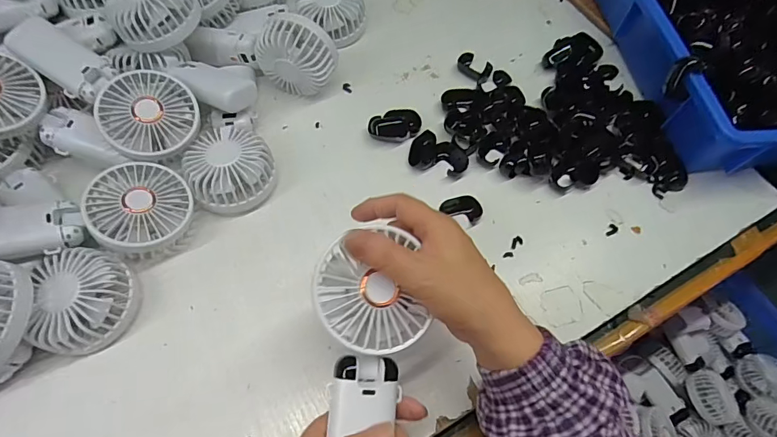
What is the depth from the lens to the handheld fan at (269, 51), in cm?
49.1
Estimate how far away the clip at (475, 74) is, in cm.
53.4
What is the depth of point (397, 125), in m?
0.477
